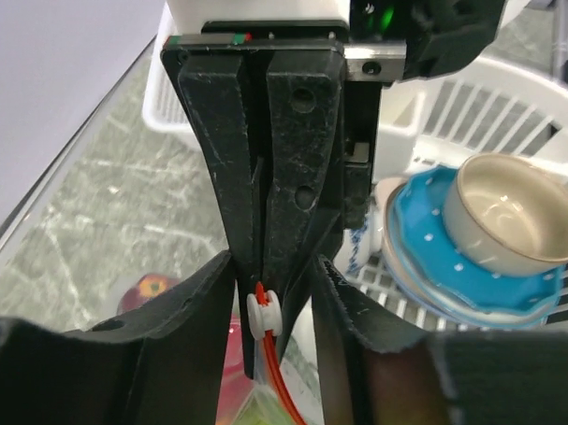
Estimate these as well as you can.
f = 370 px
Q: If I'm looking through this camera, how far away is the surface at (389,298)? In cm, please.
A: 43.1 centimeters
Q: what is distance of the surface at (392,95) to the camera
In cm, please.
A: 48.8 centimeters
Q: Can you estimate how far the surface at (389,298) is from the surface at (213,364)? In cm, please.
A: 36.0 centimeters
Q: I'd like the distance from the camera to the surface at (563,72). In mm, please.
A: 610 millimeters
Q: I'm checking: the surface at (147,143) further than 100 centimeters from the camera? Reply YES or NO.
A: NO
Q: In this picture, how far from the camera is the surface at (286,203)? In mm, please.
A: 128 millimeters
